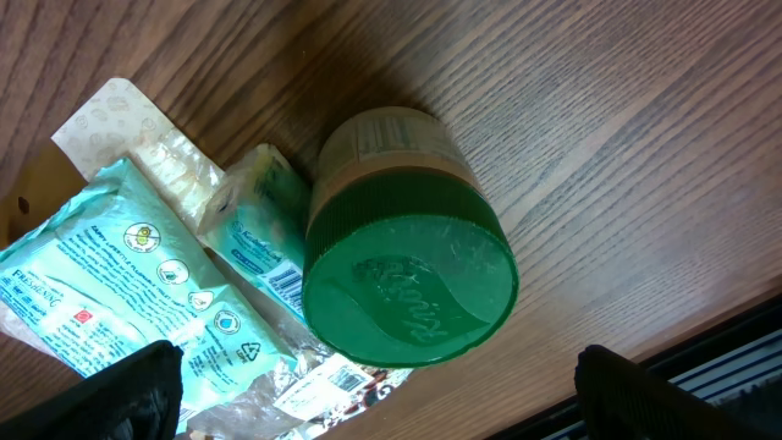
**Measure how far the green lid is from the gripper's fingertips.**
Close to 28mm.

**Relative to the gripper, is the small teal pack located at x=115, y=286 on the left? (yes/no)**
yes

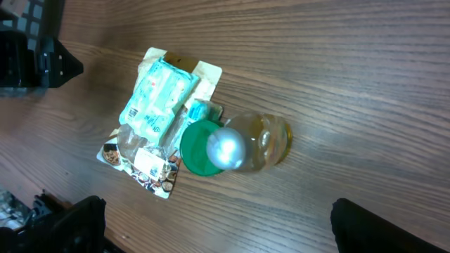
**Measure how far the barcode located at x=133, y=112 is from the gripper's fingertips.**
Close to 297mm.

**Relative to the gripper, is the green lid on the left? (yes/no)**
yes

